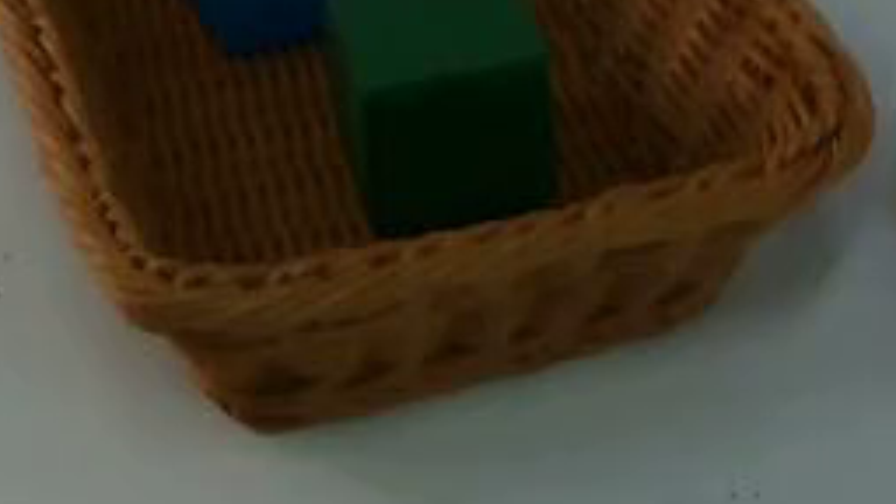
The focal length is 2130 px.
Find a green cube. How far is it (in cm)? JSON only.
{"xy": [435, 36], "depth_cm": 53.5}
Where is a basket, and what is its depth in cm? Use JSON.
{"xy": [715, 106], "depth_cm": 56.2}
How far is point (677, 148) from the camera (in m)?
0.578
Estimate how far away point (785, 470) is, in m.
0.525
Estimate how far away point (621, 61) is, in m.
0.603
